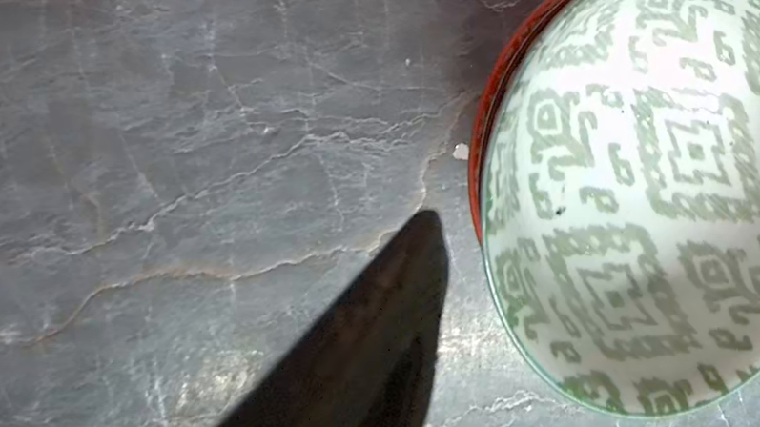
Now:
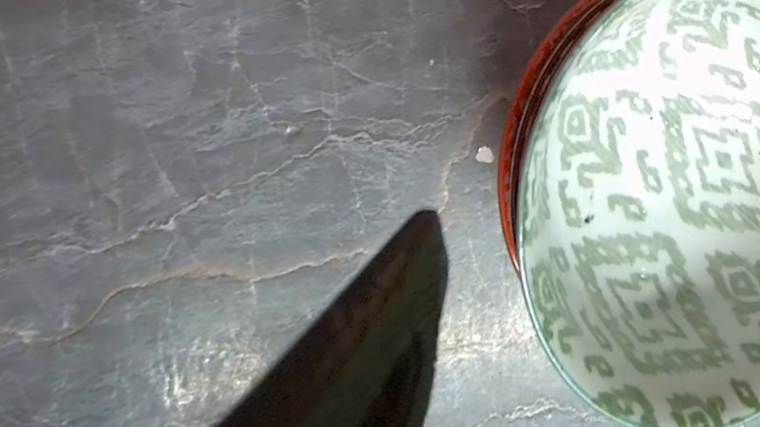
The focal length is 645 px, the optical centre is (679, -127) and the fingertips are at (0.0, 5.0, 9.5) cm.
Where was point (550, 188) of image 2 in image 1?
[520, 180]
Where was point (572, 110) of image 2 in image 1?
[542, 104]
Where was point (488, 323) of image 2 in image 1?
[467, 317]
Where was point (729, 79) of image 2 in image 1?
[699, 72]
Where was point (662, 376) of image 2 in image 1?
[630, 362]
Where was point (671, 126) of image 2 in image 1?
[643, 119]
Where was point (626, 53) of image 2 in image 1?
[596, 48]
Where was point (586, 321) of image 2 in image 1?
[556, 310]
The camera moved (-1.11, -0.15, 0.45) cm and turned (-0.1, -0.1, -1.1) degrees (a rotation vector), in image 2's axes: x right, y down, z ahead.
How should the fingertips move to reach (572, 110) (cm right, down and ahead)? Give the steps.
Same point in image 1: (542, 104)
Lens distortion: small
Without the rotation = (542, 104) rotated by (0.1, 0.1, 1.1) degrees = (539, 100)
Parallax in x = 539 - 572 = -33 px
Pixels from centre = 539 - 679 = -140 px
Depth = (focal length · move right - pixels from centre · move ahead) / parallax = (645 · (-1.11) - (-140) · 0.45) / (-33) = (-715.95 - (-63)) / (-33) = -652.95 / (-33) = 19.8 cm
Right of the camera ≈ -3.3 cm
Down from the camera ≈ 6.8 cm
Offset = (right, down, depth) - fingertips = (-3.3, 6.8, 19.8) - (0.0, 5.0, 9.5) = (-3.3, 1.8, 10.3) cm
Between the fingers? no
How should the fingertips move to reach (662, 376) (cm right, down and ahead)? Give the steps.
Same point in image 1: (630, 362)
Lens distortion: small
Without the rotation = (630, 362) rotated by (0.1, 0.1, 1.1) degrees = (622, 359)
Parallax in x = 622 - 662 = -40 px
Pixels from centre = 622 - 679 = -57 px
Depth = (focal length · move right - pixels from centre · move ahead) / parallax = (645 · (-1.11) - (-57) · 0.45) / (-40) = (-715.95 - (-25.65)) / (-40) = -690.3 / (-40) = 17.3 cm
Right of the camera ≈ -0.5 cm
Down from the camera ≈ 12.7 cm
Offset = (right, down, depth) - fingertips = (-0.5, 12.7, 17.3) - (0.0, 5.0, 9.5) = (-0.5, 7.7, 7.8) cm
Between the fingers? no
